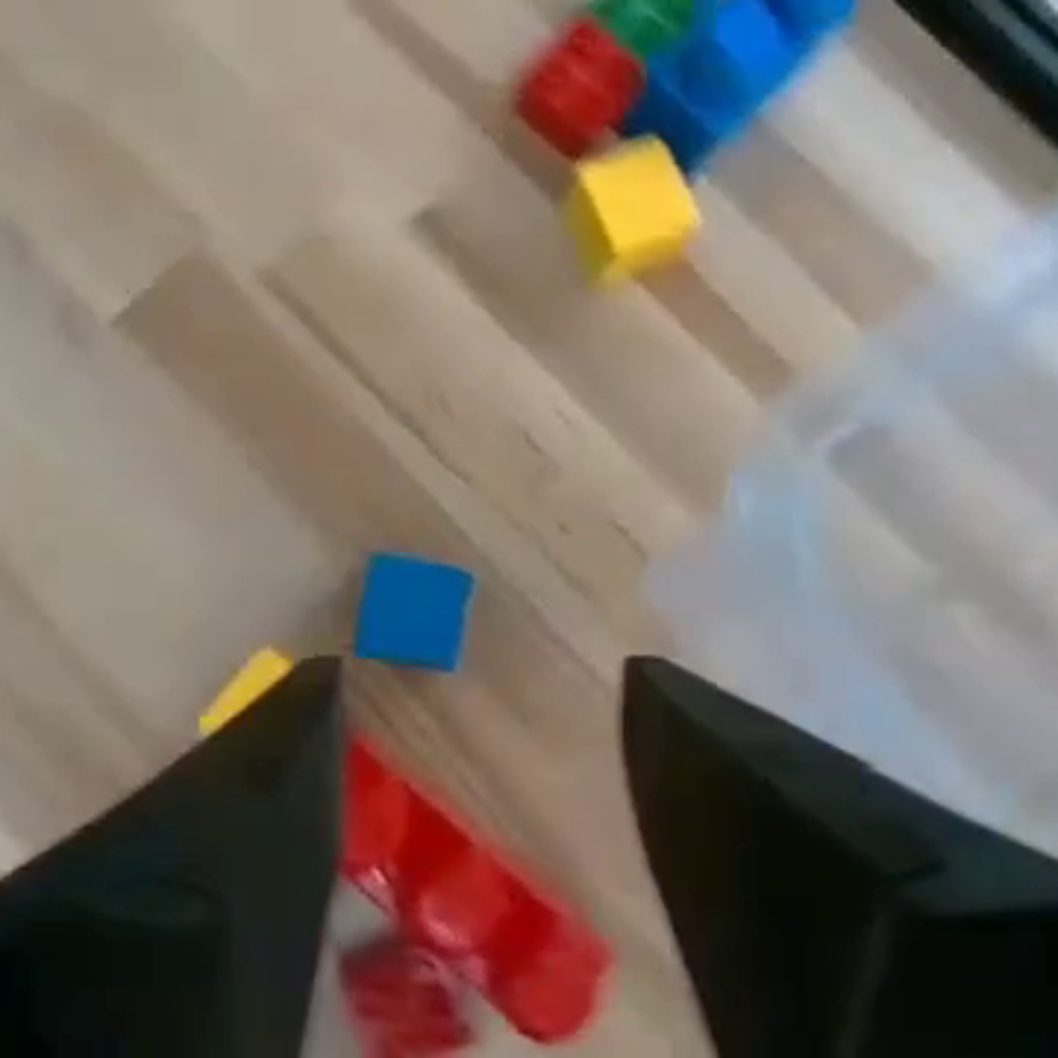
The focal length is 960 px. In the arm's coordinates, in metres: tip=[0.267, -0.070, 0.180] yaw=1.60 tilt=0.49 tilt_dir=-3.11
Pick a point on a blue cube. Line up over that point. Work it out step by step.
Blue cube: at (418, 592)
Where the gripper would land: (444, 672)
Gap right in the image: about -0.007 m
Gap up in the image: about 0.023 m
Image right, in the arm's axes = (cos(yaw), sin(yaw)) = (cos(1.60), sin(1.60)) = (-0.029, 1.000)
Image up, in the arm's axes = (-sin(yaw), cos(yaw)) = (-1.000, -0.029)
Move = gap right * image right + gap up * image up = -0.007 * (-0.029, 1.000) + 0.023 * (-1.000, -0.029) = (-0.023, -0.008) m
Goal = tip + move = (0.267, -0.070) + (-0.023, -0.008) = (0.244, -0.078) m
Distance to move = sqrt((-0.023)^2 + (-0.008)^2) = 0.024 m
Lined up before moving (within 0.02 m)? 0.024 >= 0.02, so no
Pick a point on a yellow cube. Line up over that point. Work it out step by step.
Yellow cube: at (633, 216)
Where the gripper would land: (444, 672)
Gap right in the image: about 0.059 m
Gap up in the image: about 0.137 m
Image right, in the arm's axes = (cos(yaw), sin(yaw)) = (cos(1.60), sin(1.60)) = (-0.029, 1.000)
Image up, in the arm's axes = (-sin(yaw), cos(yaw)) = (-1.000, -0.029)
Move = gap right * image right + gap up * image up = 0.059 * (-0.029, 1.000) + 0.137 * (-1.000, -0.029) = (-0.139, 0.055) m
Goal = tip + move = (0.267, -0.070) + (-0.139, 0.055) = (0.128, -0.015) m
Distance to move = sqrt((-0.139)^2 + 0.055^2) = 0.149 m
Lined up before moving (within 0.02 m)? 0.149 >= 0.02, so no
